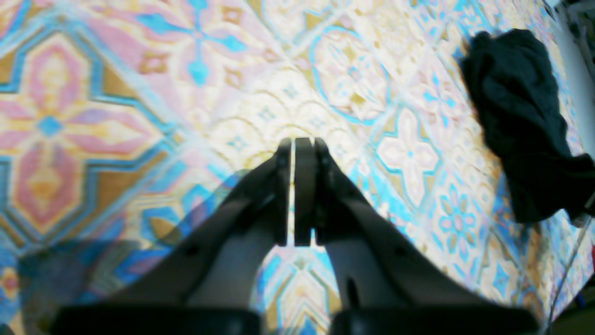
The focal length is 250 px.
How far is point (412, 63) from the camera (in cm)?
26.1
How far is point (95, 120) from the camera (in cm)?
12.0
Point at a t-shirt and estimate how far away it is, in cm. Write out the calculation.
Location: (516, 116)
Endpoints: (495, 37), (562, 208)
Size in the image = √((562 - 495)² + (208 - 37)²) = 184 px
True size ≈ 23.9 cm
Distance from the camera = focal length × true size / size in the image = 250 × 23.9 / 184 = 32.5 cm
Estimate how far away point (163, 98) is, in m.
0.14
